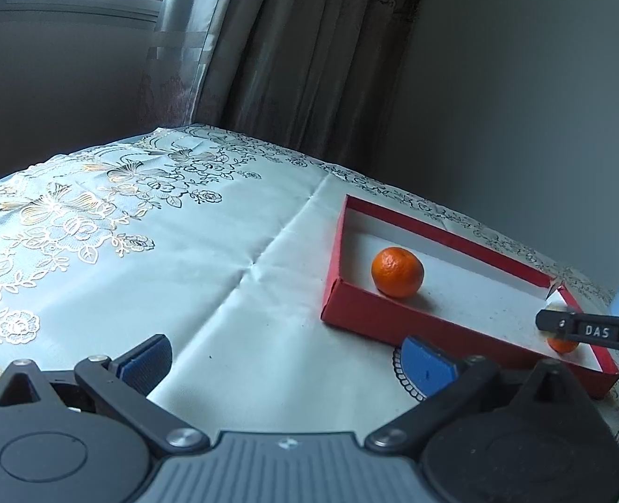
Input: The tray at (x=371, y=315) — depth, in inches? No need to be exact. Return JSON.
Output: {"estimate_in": 9}
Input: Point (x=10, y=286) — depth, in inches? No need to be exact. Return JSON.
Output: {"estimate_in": 6}
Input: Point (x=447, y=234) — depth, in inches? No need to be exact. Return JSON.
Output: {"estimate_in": 15}
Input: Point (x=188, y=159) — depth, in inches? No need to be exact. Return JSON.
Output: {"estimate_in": 17}
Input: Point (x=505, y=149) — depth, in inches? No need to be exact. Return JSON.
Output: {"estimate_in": 41}
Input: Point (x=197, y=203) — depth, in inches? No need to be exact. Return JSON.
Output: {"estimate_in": 13}
